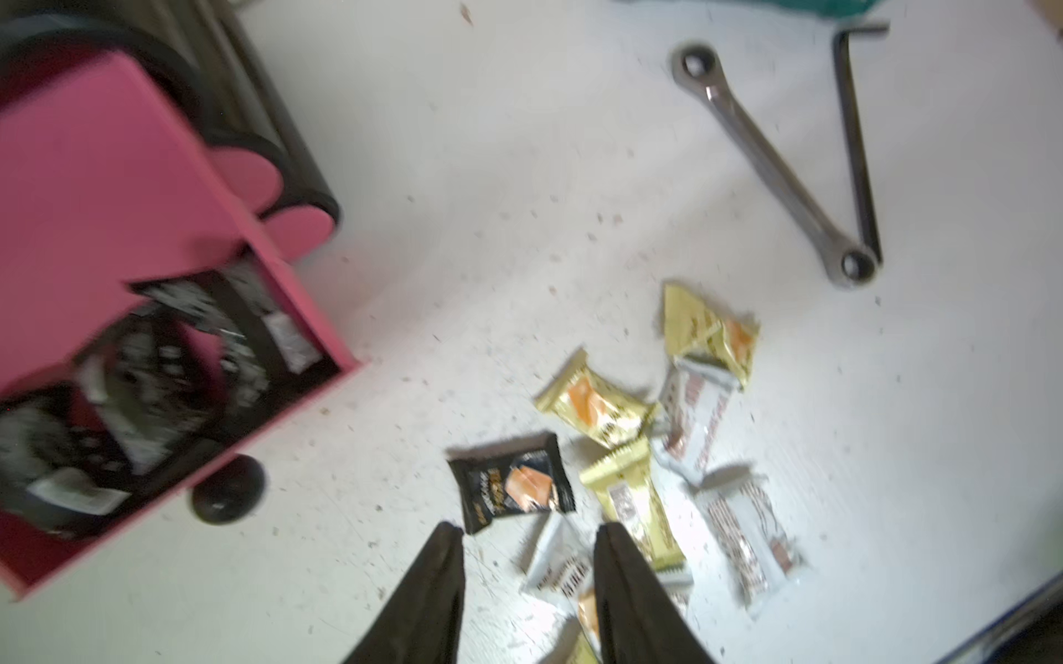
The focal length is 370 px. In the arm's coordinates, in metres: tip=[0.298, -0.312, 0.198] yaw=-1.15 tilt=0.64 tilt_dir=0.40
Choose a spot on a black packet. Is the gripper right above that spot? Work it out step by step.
Black packet: pixel (511, 478)
Where the gripper would land: (527, 449)
Error right in the picture ≈ -0.012 m
Error up in the picture ≈ -0.018 m
Picture right, in the arm's axes = (cos(yaw), sin(yaw)) = (cos(-1.15), sin(-1.15)) = (0.408, -0.913)
Picture up, in the arm's axes = (-sin(yaw), cos(yaw)) = (0.913, 0.408)
Move = error right · picture right + error up · picture up = -0.012 · (0.408, -0.913) + (-0.018) · (0.913, 0.408) = (-0.021, 0.004) m
New position = tip + move = (0.298, -0.312) + (-0.021, 0.004) = (0.277, -0.308) m
Distance to move = √((-0.021)² + 0.004²) = 0.021 m
Lined up (within 0.02 m)? 0.021 ≥ 0.02, so no
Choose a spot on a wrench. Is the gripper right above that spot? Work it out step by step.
Wrench: pixel (850, 264)
Where the gripper would land: (527, 449)
Error right in the picture ≈ 0.252 m
Error up in the picture ≈ 0.130 m
Picture right, in the arm's axes = (cos(yaw), sin(yaw)) = (cos(-1.15), sin(-1.15)) = (0.408, -0.913)
Picture up, in the arm's axes = (-sin(yaw), cos(yaw)) = (0.913, 0.408)
Move = error right · picture right + error up · picture up = 0.252 · (0.408, -0.913) + 0.130 · (0.913, 0.408) = (0.222, -0.177) m
New position = tip + move = (0.298, -0.312) + (0.222, -0.177) = (0.520, -0.489) m
Distance to move = √(0.222² + (-0.177)²) = 0.284 m
Lined up (within 0.02 m)? 0.284 ≥ 0.02, so no
